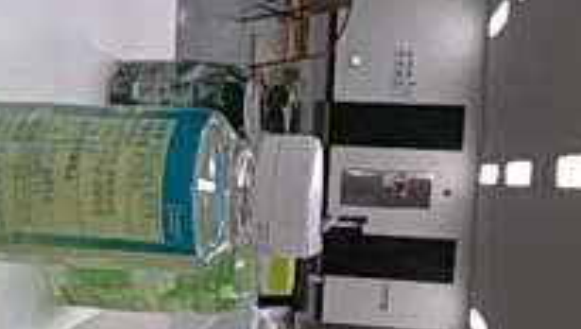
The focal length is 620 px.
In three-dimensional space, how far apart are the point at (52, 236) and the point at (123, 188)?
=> ~2.9cm
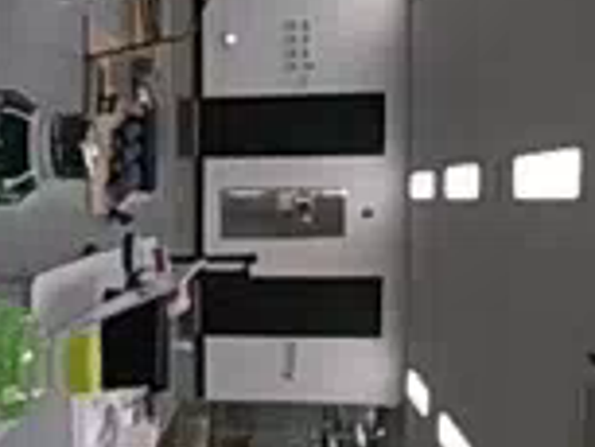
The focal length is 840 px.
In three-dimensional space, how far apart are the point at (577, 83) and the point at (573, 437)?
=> ~200.2cm
